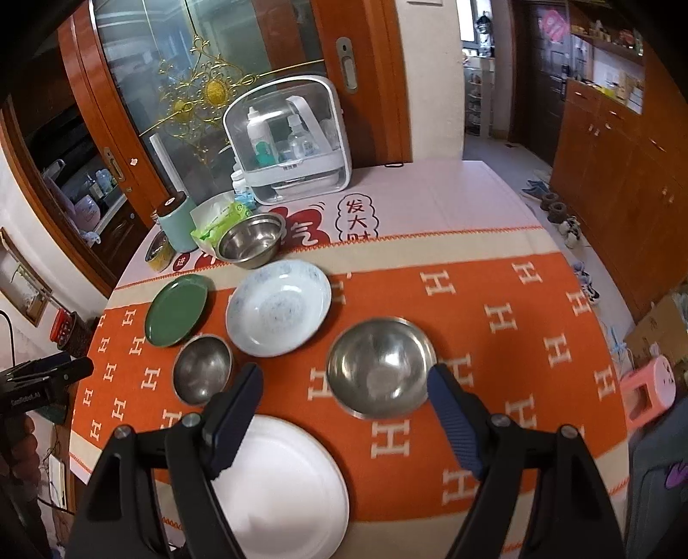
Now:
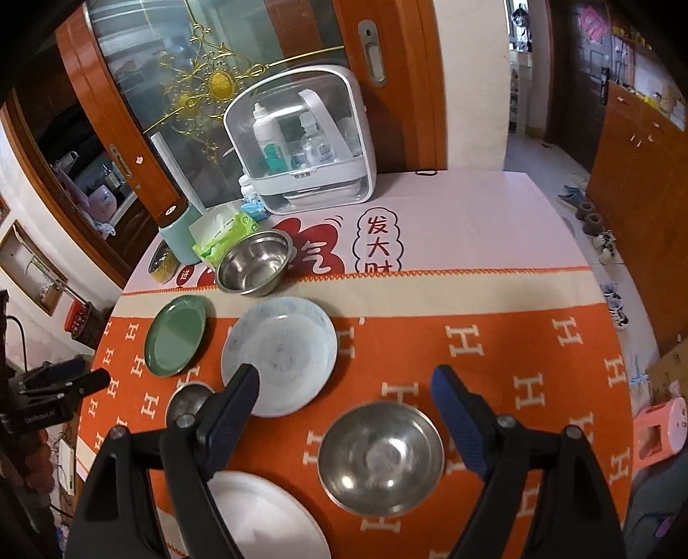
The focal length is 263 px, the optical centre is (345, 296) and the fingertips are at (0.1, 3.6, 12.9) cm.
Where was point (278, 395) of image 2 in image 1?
[281, 340]
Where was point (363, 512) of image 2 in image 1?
[372, 415]
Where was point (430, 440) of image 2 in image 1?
[422, 346]
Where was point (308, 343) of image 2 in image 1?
[304, 296]
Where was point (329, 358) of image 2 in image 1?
[324, 305]
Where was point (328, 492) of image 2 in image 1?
[338, 401]
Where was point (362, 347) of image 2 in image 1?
[351, 294]
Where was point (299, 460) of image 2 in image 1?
[305, 394]
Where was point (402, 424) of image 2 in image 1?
[397, 333]
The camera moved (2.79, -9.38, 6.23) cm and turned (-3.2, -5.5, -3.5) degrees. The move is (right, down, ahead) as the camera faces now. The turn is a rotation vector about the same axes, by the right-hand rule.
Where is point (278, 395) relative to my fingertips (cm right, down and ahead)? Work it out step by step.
Same point in image 1: (281, 340)
Lens distortion: too large to triangulate
Depth: about 33.2 cm
Right of the camera: about -9.1 cm
Down from the camera: about 13.5 cm
Offset = (right, down, depth) - fingertips = (-9.1, 13.5, 33.2) - (0.1, 3.6, 12.9) = (-9.2, 9.9, 20.3) cm
Is that point where the fingertips would close? no
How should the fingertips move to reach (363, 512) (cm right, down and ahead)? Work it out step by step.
Same point in image 1: (372, 415)
Lens distortion: too large to triangulate
Depth: about 18.6 cm
Right of the camera: about 1.8 cm
Down from the camera: about 20.4 cm
Offset = (right, down, depth) - fingertips = (1.8, 20.4, 18.6) - (0.1, 3.6, 12.9) = (1.7, 16.8, 5.7) cm
Is that point where the fingertips would close? no
